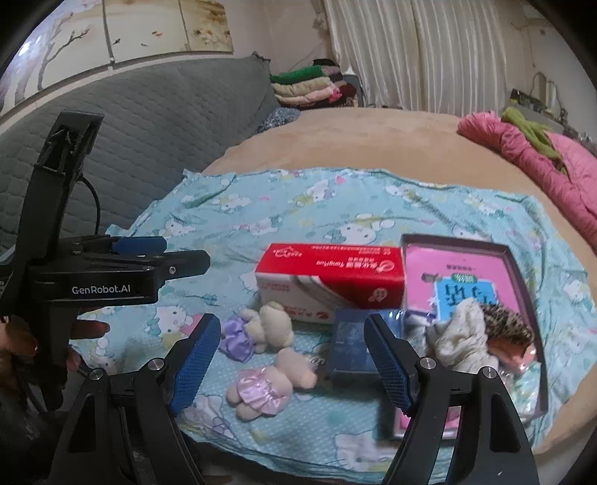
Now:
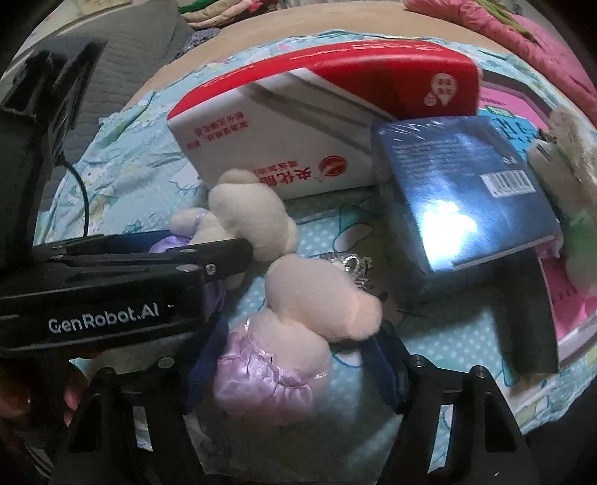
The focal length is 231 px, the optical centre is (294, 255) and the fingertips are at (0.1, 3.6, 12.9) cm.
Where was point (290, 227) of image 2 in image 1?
[289, 336]
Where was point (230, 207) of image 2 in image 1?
[266, 317]
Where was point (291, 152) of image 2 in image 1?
[305, 305]
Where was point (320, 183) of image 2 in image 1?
[316, 319]
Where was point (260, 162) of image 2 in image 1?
[290, 304]
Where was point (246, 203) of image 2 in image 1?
[274, 319]
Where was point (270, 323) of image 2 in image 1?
[273, 371]
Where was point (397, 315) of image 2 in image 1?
[331, 387]
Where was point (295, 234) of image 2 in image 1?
[292, 339]
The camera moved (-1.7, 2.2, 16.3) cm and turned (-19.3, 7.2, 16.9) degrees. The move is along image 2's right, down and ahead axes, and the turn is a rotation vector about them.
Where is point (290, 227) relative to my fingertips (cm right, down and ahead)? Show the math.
Same point in image 1: (289, 336)
Lens distortion: too large to triangulate
Depth ≈ 13.5 cm
Right of the camera = (x - centre x) × depth / focal length = (290 - 294) × 13.5 / 231 = -0.2 cm
Down from the camera = (y - centre y) × depth / focal length = (227 - 255) × 13.5 / 231 = -1.6 cm
Offset = (right, down, depth) - fingertips = (-0.2, -1.6, 13.5) - (0.1, 3.6, 12.9) = (-0.3, -5.2, 0.6) cm
If I closed now, would that point be between the fingertips? no
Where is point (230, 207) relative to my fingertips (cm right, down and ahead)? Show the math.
Same point in image 1: (266, 317)
Lens distortion: too large to triangulate
Depth ≈ 11.9 cm
Right of the camera ≈ -3.5 cm
Down from the camera ≈ -2.6 cm
Offset = (right, down, depth) - fingertips = (-3.5, -2.6, 11.9) - (0.1, 3.6, 12.9) = (-3.6, -6.2, -1.0) cm
If I closed now, would that point be between the fingertips? no
